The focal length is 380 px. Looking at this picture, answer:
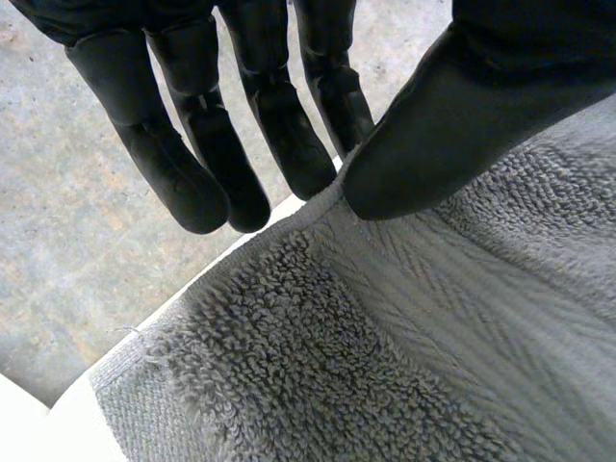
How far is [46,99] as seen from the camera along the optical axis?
51.3cm

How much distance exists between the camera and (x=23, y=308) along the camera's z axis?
538mm

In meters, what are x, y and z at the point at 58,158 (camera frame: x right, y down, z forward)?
(-0.354, -0.107, 0.528)

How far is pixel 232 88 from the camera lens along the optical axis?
0.606 metres

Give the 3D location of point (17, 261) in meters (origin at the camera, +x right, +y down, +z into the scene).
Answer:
(-0.410, 0.038, 0.527)

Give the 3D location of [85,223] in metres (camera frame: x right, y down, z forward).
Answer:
(-0.330, -0.015, 0.553)

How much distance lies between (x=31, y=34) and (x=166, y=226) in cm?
30.9

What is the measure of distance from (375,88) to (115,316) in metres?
0.600

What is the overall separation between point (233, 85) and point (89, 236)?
0.321m

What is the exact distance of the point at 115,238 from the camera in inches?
22.48

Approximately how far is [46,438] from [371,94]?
2.374ft

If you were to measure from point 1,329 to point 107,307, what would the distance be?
136 mm

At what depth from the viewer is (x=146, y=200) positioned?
581 millimetres

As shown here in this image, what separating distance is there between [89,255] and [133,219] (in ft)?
0.268

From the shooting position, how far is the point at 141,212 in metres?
0.580

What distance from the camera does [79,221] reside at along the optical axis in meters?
0.550

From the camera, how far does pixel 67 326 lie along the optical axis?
1.850 ft

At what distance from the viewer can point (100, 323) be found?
581mm
